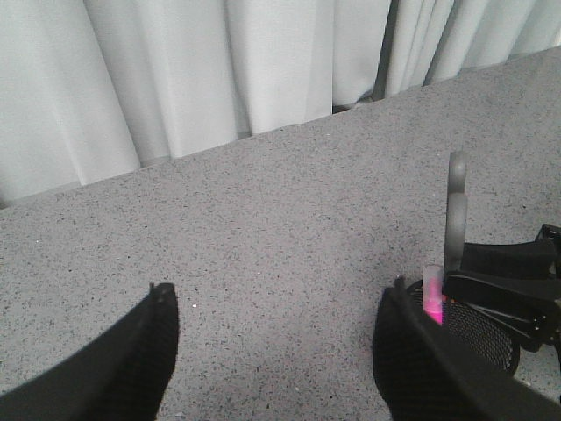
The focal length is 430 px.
From the camera, how far is the surface at (241, 402) in mm? Just the number.

366

Which is closer: the surface at (543, 127), the surface at (358, 407)?

surface at (358, 407)

Say the depth of the surface at (488, 41). Use mm. Just the number.

742

Which has the larger distance to the camera, the surface at (391, 346) or the surface at (253, 213)?

surface at (253, 213)

How far from the camera would you say the surface at (404, 254) is in mm? Just the number.

479

What is the distance between the surface at (488, 41) and the surface at (358, 407), measured point to point in mm? Just the number.

643

